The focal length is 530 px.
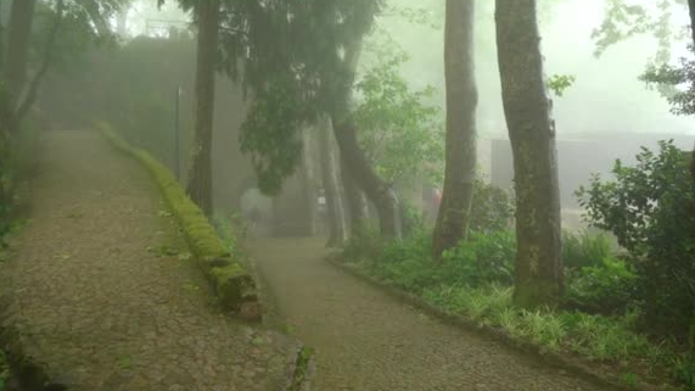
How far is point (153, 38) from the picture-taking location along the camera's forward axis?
86.0 ft

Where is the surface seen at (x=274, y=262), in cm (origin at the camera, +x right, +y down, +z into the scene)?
(-222, 204, 1603)

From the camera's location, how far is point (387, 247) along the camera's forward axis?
12.7m

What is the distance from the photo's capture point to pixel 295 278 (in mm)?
12669

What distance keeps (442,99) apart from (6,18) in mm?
24016

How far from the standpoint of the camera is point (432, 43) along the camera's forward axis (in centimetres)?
3357

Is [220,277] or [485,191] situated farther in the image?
[485,191]

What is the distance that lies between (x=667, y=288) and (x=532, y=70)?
3.51 m

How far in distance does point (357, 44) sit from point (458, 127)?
503 centimetres

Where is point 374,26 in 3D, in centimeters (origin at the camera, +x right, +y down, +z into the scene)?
(81, -509, 1581)

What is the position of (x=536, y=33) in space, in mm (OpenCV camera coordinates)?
(2864, -2457, 7995)

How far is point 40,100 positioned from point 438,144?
20013 mm

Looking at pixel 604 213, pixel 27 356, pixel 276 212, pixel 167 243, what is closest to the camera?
pixel 27 356

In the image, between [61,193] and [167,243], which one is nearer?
[167,243]

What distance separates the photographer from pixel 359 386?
5.86 meters

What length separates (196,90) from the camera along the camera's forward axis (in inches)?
498

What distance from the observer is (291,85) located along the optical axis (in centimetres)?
1284

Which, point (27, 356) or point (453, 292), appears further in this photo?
point (453, 292)

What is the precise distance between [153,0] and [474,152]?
42.4 meters

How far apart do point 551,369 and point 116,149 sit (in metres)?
16.9

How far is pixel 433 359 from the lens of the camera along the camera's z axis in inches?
261

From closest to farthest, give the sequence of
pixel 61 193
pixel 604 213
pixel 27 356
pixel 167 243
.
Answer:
pixel 27 356
pixel 604 213
pixel 167 243
pixel 61 193

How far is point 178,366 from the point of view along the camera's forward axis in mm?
4895
